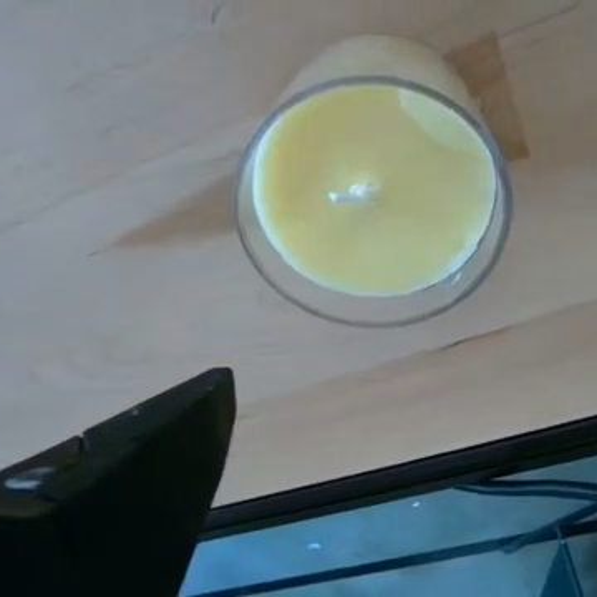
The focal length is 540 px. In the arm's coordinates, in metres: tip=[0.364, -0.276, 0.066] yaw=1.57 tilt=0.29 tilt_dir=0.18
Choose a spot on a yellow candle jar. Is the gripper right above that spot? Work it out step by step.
Yellow candle jar: at (373, 199)
Going straight down, the gripper lands at: (401, 259)
Offset right in the picture: about -0.009 m
Offset up in the picture: about 0.036 m
Picture right, in the arm's axes = (cos(yaw), sin(yaw)) = (cos(1.57), sin(1.57)) = (0.001, 1.000)
Picture up, in the arm's axes = (-sin(yaw), cos(yaw)) = (-1.000, 0.001)
Move = offset right * picture right + offset up * picture up = -0.009 * (0.001, 1.000) + 0.036 * (-1.000, 0.001) = (-0.036, -0.009) m
Target = tip + move = (0.364, -0.276) + (-0.036, -0.009) = (0.328, -0.285) m
Length of the move = sqrt((-0.036)^2 + (-0.009)^2) = 0.037 m
Lined up (within 0.02 m)? 0.037 >= 0.02, so no
